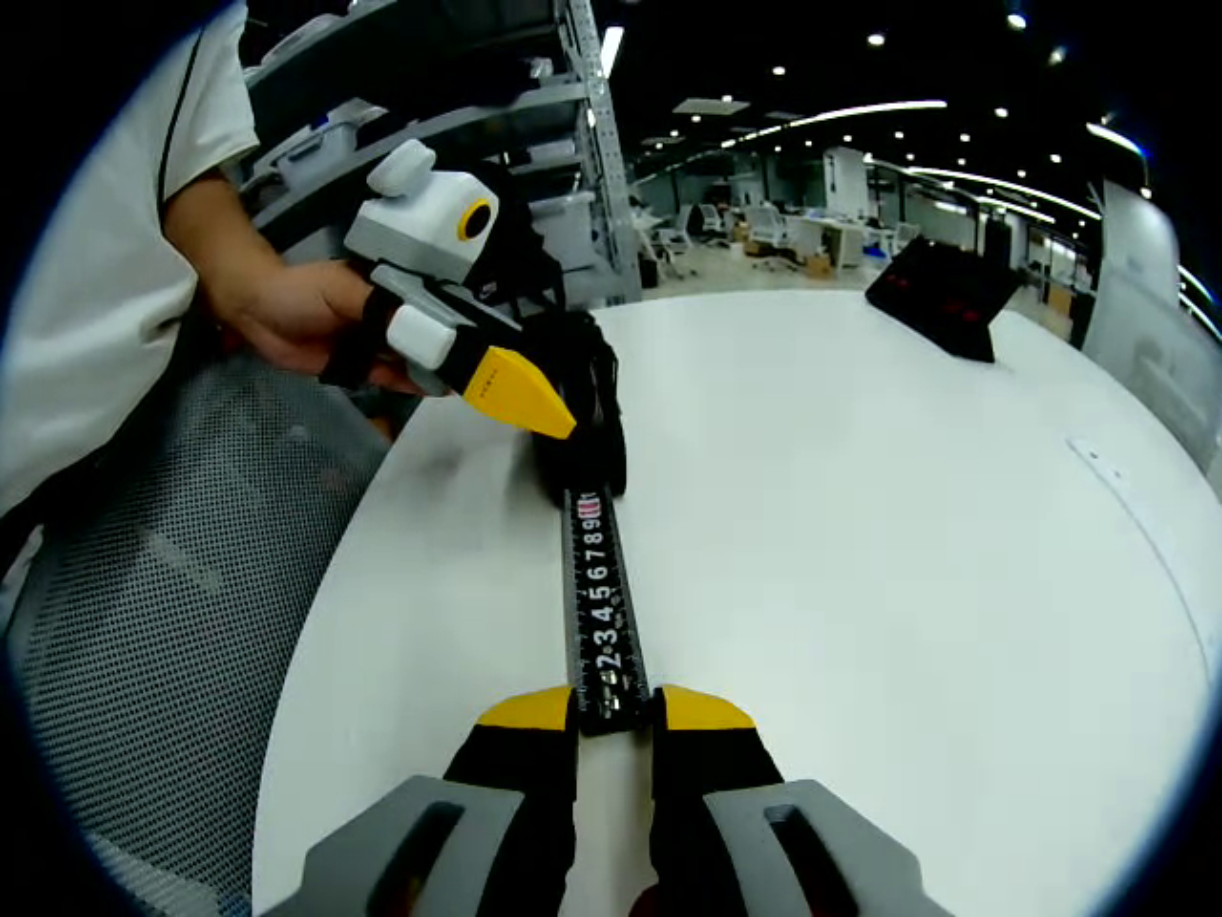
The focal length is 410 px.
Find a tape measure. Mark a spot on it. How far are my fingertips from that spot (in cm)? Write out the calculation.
Where the fingertips would meet: at (628, 668), depth ≈ 12.5 cm
Tape measure: at (604, 640), depth ≈ 13.0 cm
Forward = object depth - fingertip depth = 13.0 - 12.5 = 0.5 cm
Right of the fingertips ≈ -0.8 cm
Down from the fingertips ≈ -0.9 cm
Straight-line distance = √(forward² + right² + down²) = √(0.5² + (-0.8)² + (-0.9)²) = 1.3 cm
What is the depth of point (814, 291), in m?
0.51
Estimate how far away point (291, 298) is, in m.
0.16
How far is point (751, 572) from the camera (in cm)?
16.1
